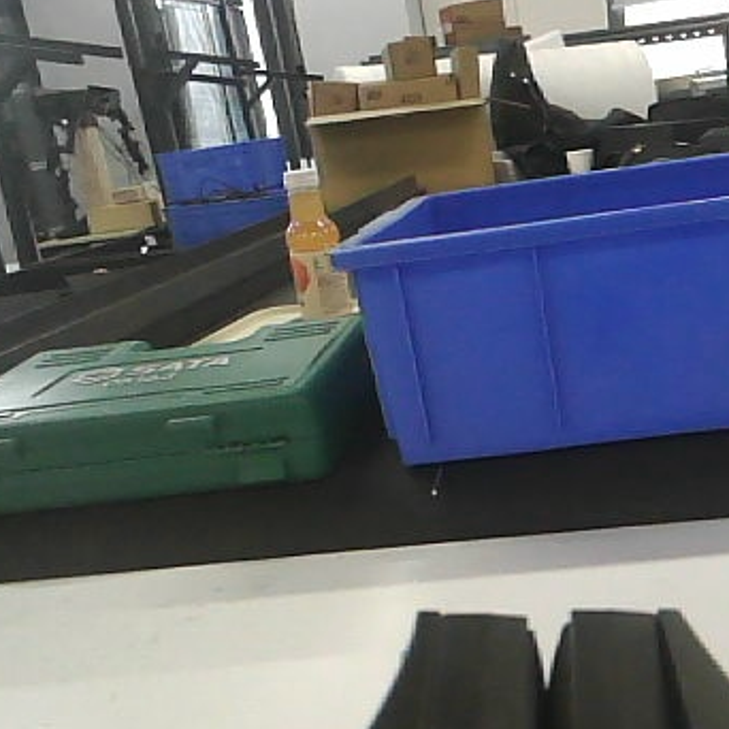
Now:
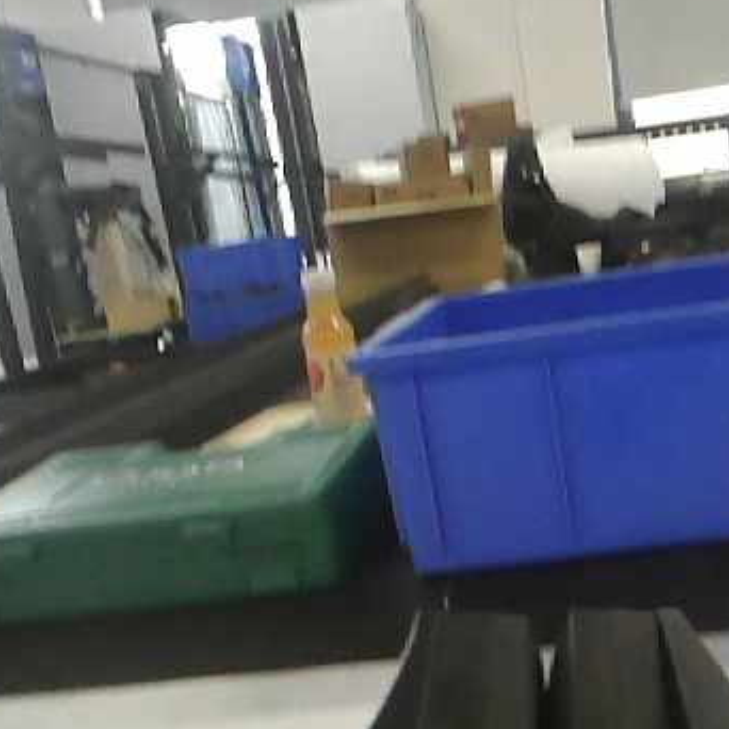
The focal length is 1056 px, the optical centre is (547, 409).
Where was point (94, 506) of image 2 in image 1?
[78, 403]
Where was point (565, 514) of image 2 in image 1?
[554, 407]
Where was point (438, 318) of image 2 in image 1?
[423, 215]
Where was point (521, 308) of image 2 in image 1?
[508, 203]
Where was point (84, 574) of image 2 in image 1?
[70, 468]
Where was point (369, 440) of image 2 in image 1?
[355, 336]
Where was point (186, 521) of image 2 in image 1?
[171, 414]
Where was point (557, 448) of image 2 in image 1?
[545, 340]
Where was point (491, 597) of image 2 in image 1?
[479, 490]
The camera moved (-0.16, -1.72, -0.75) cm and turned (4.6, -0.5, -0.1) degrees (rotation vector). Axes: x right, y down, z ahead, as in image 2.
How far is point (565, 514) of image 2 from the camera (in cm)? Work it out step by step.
In image 1: (554, 407)
Lens distortion: small
Corrected for the turn = (554, 407) rotated by (-4.6, 0.5, 0.1) degrees = (563, 492)
Disparity in y = 492 − 514 = -22 px
Pixels from centre = 492 − 409 = 83 px
Depth = (focal length × move down − pixels from centre × move ahead) / disparity = (1056 × (-1.72) − 83 × (-0.75)) / (-22) = (-1816.32 − (-62.25)) / (-22) = -1754.07 / (-22) = 79.7 cm
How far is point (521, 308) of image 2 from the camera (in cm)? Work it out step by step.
In image 1: (508, 203)
Lens distortion: small
Corrected for the turn = (508, 203) rotated by (-4.6, 0.5, 0.1) degrees = (518, 290)
Disparity in y = 290 − 308 = -18 px
Pixels from centre = 290 − 409 = -119 px
Depth = (focal length × move down − pixels from centre × move ahead) / disparity = (1056 × (-1.72) − (-119) × (-0.75)) / (-18) = (-1816.32 − 89.25) / (-18) = -1905.57 / (-18) = 105.9 cm
